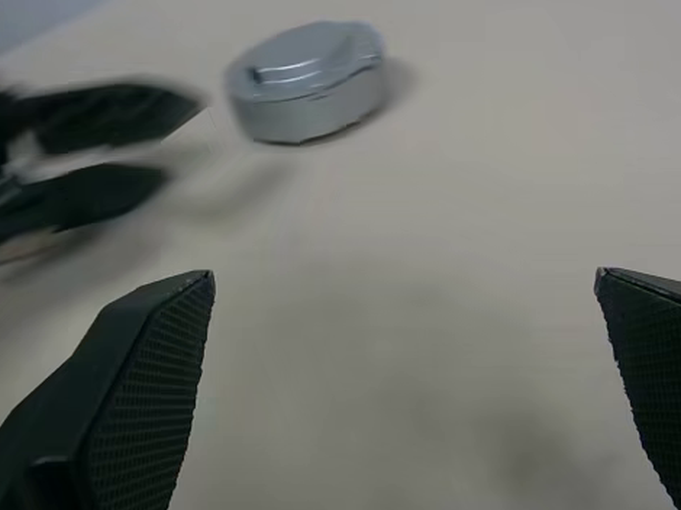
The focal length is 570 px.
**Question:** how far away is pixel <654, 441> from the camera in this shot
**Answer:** 8.7 cm

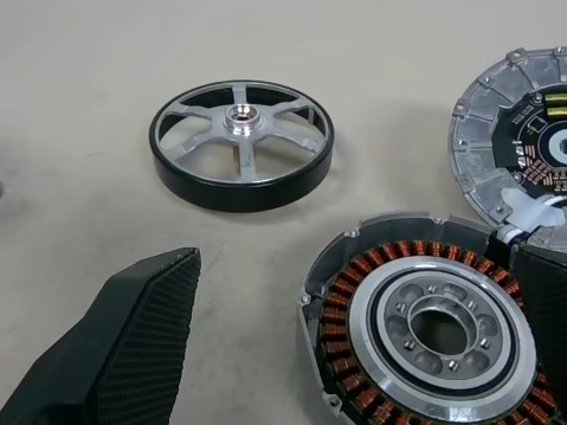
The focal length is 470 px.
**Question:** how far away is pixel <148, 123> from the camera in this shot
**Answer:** 24.8 cm

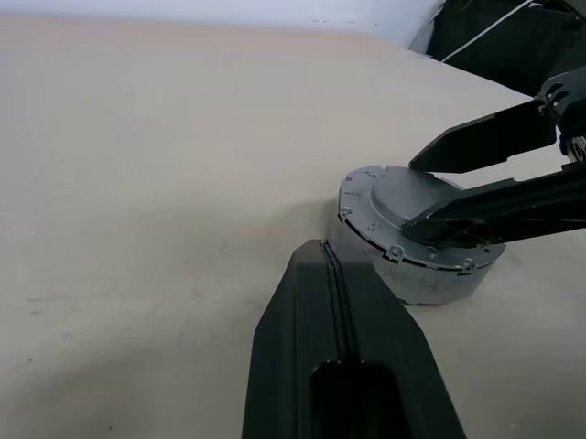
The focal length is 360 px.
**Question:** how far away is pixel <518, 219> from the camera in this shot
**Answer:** 13.0 cm

